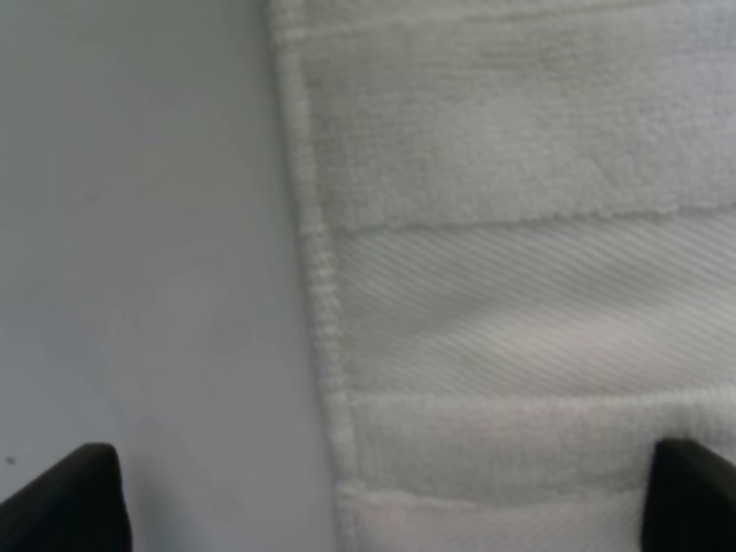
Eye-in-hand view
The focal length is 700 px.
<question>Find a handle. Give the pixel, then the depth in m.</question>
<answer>No handle in view, so I can't say.</answer>
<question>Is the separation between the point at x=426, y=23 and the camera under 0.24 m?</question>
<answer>yes</answer>
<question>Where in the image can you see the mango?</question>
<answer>This photo doesn't show any mango.</answer>
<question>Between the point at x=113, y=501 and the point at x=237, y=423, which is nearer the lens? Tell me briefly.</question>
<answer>The closer one is the point at x=113, y=501.</answer>
